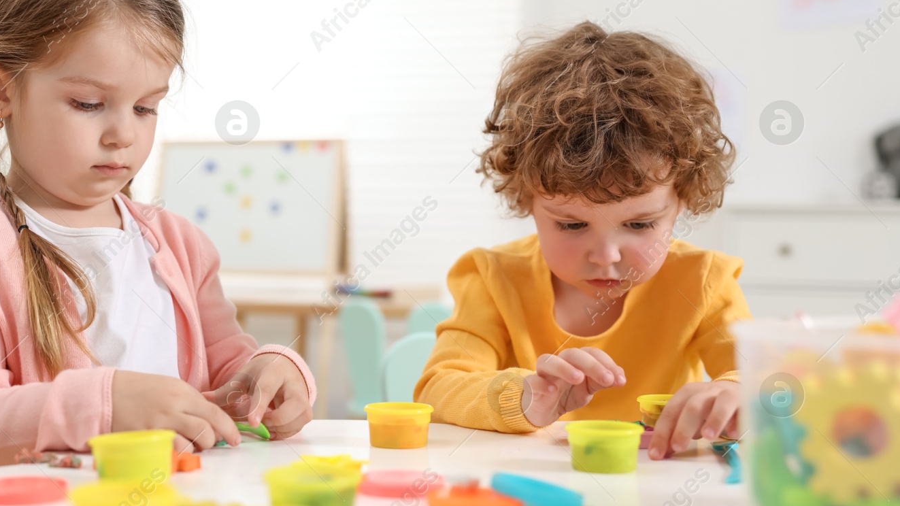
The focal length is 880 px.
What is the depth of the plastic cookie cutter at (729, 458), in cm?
81.9
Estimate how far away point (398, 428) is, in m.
0.864
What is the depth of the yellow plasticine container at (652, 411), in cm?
91.8
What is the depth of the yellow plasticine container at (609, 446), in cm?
76.2
